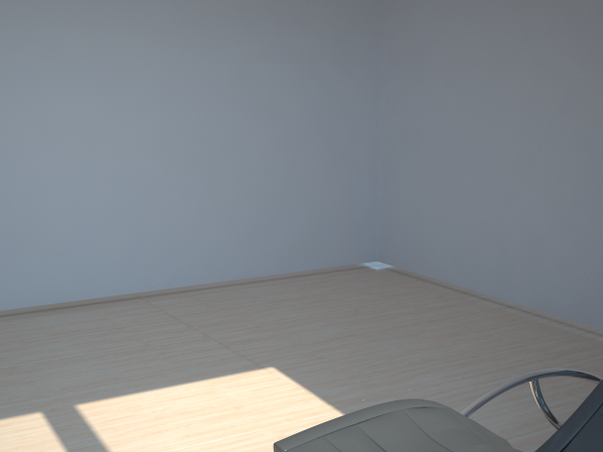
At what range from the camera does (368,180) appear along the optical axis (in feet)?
25.6

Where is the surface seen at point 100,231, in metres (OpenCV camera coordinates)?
(-1.49, 0.04, 6.52)

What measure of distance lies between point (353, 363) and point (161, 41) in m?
2.87

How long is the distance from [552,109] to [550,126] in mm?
117

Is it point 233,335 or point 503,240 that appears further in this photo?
point 503,240

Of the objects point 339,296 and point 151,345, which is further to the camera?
point 339,296

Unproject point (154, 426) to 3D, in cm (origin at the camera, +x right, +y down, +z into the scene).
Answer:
(-73, 99, 432)

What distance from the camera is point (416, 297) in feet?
22.6

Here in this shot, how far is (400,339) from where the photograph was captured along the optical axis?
5.80 m

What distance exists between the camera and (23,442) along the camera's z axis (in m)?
4.10

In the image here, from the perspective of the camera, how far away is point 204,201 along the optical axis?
695cm

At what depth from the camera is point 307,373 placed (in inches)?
202

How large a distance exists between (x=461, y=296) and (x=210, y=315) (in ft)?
6.62

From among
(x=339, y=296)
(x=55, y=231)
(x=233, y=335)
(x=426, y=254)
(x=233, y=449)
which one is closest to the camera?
(x=233, y=449)

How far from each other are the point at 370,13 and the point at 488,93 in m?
1.44

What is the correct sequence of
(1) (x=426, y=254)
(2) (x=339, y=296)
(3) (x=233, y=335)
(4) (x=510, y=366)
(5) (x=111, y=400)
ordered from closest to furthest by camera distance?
(5) (x=111, y=400)
(4) (x=510, y=366)
(3) (x=233, y=335)
(2) (x=339, y=296)
(1) (x=426, y=254)

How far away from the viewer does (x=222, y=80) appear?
688cm

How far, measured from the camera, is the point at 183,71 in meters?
6.69

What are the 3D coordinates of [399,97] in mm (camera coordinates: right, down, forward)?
(832, -1093, 7552)

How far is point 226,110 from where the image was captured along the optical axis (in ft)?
22.8

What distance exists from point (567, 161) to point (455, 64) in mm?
1334

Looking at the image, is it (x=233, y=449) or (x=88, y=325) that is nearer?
(x=233, y=449)

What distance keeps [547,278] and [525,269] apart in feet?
0.73
